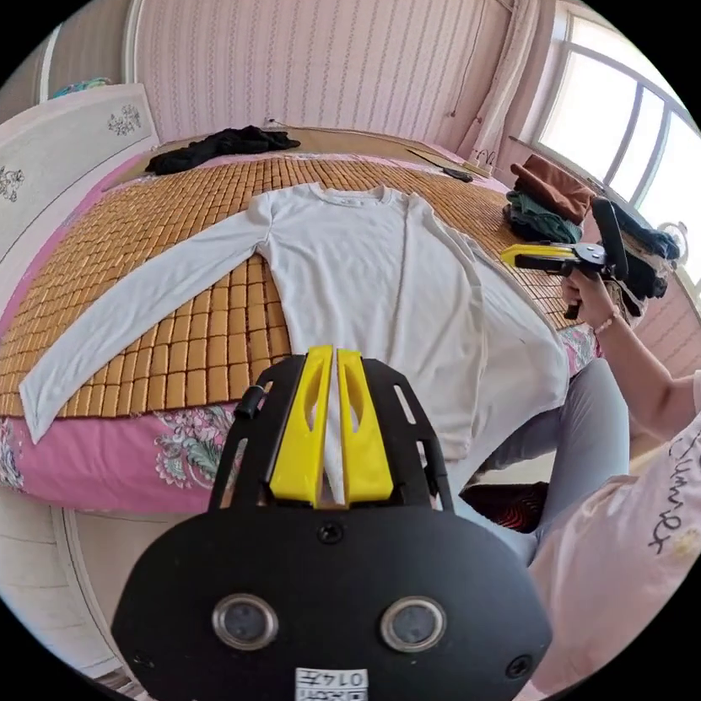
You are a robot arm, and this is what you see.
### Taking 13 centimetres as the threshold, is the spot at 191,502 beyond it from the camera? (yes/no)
yes

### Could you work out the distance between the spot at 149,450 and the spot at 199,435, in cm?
6.3

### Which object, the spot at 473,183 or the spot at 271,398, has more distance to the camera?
spot at 473,183

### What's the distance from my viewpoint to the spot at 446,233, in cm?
49.1

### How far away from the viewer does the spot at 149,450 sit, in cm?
17.9

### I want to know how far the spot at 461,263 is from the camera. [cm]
42.2

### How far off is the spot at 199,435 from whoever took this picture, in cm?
20.0

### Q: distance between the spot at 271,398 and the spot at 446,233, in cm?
56.0

